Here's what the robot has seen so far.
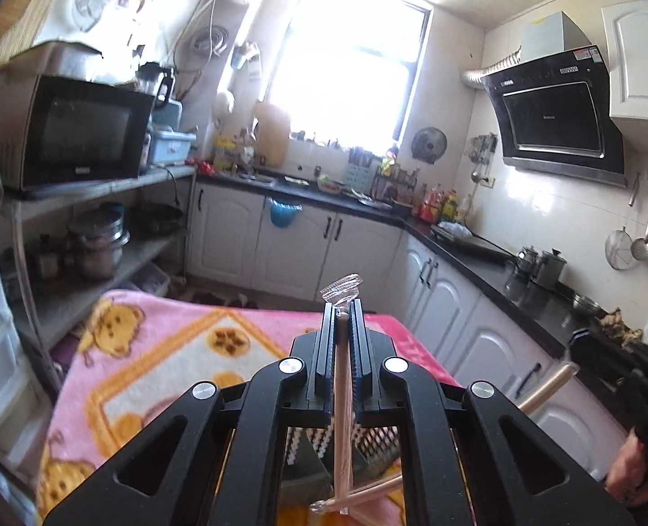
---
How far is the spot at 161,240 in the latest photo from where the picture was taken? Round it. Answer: 1.2 m
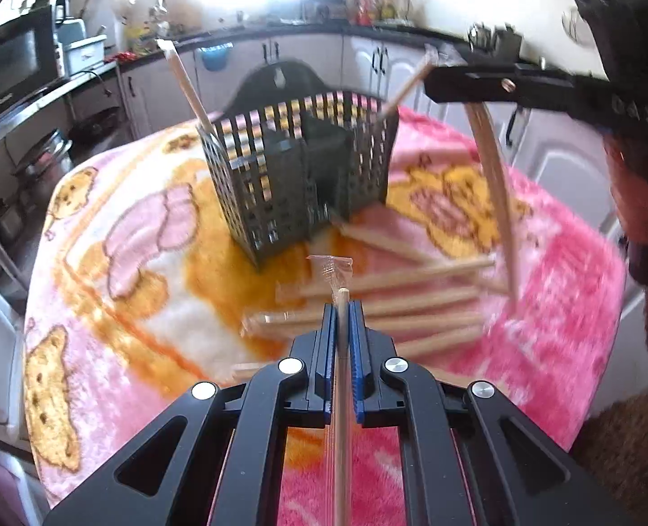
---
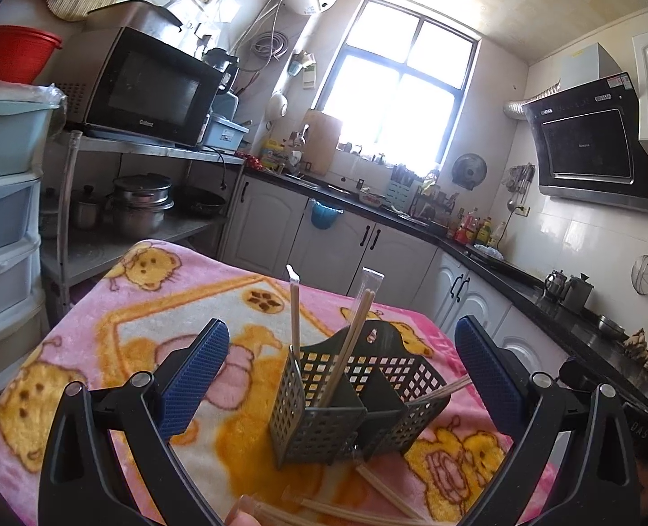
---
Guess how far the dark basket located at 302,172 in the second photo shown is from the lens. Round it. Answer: 0.2 m
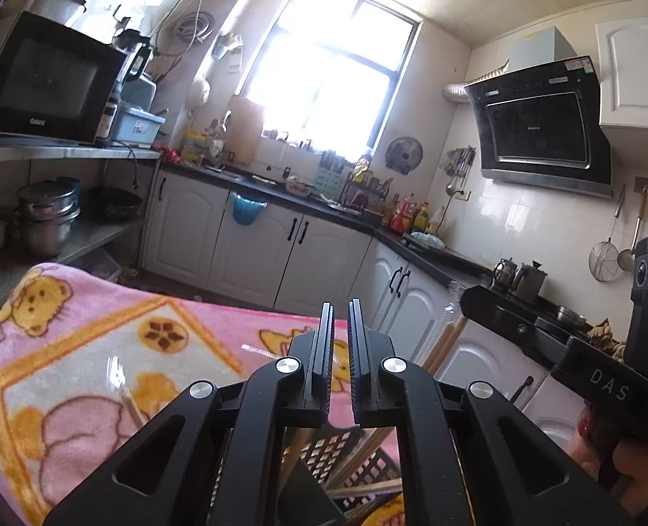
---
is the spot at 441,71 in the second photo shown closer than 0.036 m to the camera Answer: No
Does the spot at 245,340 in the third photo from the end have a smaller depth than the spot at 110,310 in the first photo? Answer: Yes
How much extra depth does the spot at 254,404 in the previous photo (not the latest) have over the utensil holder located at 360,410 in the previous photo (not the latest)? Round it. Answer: 0.1 m
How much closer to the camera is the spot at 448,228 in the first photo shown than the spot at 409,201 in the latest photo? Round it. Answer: 0.3 m
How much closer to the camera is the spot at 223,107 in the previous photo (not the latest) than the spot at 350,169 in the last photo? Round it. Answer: 0.6 m
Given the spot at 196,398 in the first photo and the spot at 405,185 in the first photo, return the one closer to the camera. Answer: The spot at 196,398 in the first photo
